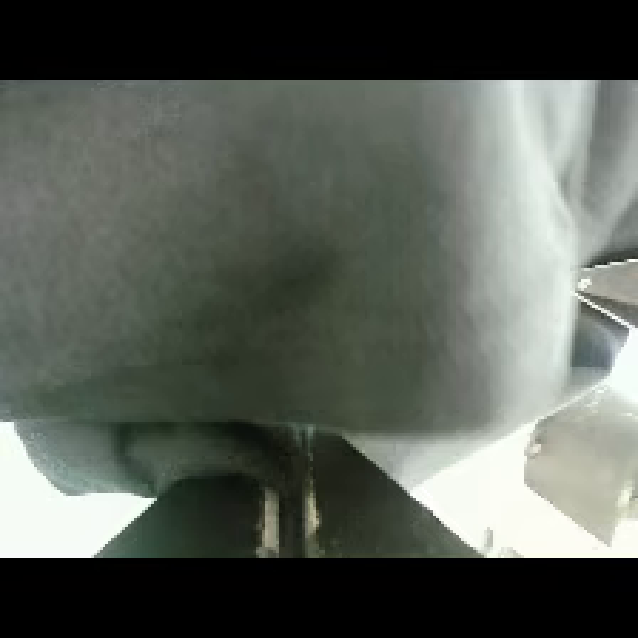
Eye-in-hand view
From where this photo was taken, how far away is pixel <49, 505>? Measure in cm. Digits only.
18.5
